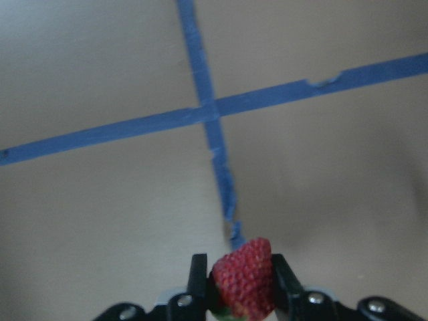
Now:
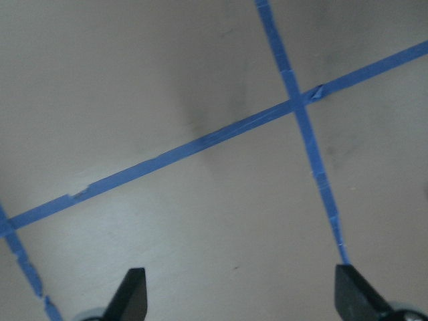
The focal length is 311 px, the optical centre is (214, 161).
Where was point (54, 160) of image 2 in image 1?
[303, 25]
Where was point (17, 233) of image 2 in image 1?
[222, 122]
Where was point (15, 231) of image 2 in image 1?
[220, 118]
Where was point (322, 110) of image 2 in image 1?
out of view
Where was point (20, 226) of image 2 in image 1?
[228, 113]
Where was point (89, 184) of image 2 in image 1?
[343, 70]
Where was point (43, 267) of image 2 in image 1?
[243, 178]
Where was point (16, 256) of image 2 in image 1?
[212, 154]
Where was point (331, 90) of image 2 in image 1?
out of view
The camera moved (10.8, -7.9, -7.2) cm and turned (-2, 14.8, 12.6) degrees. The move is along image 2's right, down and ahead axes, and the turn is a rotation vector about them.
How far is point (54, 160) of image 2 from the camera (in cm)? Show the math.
Same point in image 1: (303, 25)
Lens distortion: small
With the camera's turn undone = (303, 25) rotated by (2, -14.8, -12.6) degrees = (189, 8)
Disparity in y = 8 − 160 = -152 px
Pixels from centre = 8 − 161 = -153 px
Depth = (focal length × move down − pixels from centre × move ahead) ÷ disparity = (311 × (-7.9) − (-153) × (-7.2)) ÷ (-152) = (-2456.9 − 1101.6) ÷ (-152) = -3558.5 ÷ (-152) = 23.4 cm
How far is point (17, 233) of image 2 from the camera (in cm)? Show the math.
Same point in image 1: (222, 122)
Lens distortion: small
With the camera's turn undone = (222, 122) rotated by (2, -14.8, -12.6) degrees = (130, 118)
Disparity in y = 118 − 233 = -115 px
Pixels from centre = 118 − 161 = -43 px
Depth = (focal length × move down − pixels from centre × move ahead) ÷ disparity = (311 × (-7.9) − (-43) × (-7.2)) ÷ (-115) = (-2456.9 − 309.6) ÷ (-115) = -2766.5 ÷ (-115) = 24.1 cm
